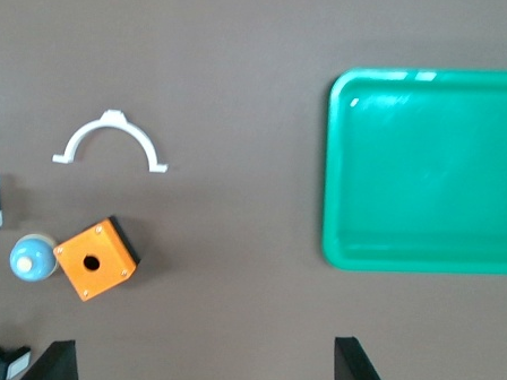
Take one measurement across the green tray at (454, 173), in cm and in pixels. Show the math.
Real size: about 26.2 cm
Edges: (453, 272), (459, 71)
Size in the image = sqrt((459 - 453)^2 + (272 - 71)^2) = 201 px
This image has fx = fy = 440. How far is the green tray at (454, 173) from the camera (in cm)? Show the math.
Distance = focal length * real size / size in the image = 440 * 26.2 / 201 = 57.4 cm
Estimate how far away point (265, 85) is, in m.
0.577
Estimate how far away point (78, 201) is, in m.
0.606
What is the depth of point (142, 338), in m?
0.632
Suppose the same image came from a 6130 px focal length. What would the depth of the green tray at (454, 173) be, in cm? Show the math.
Distance = focal length * real size / size in the image = 6130 * 26.2 / 201 = 799.0 cm
